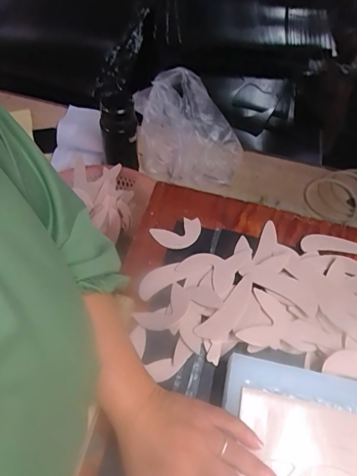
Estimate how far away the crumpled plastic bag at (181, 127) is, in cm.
89.8
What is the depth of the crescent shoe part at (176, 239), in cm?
52.2
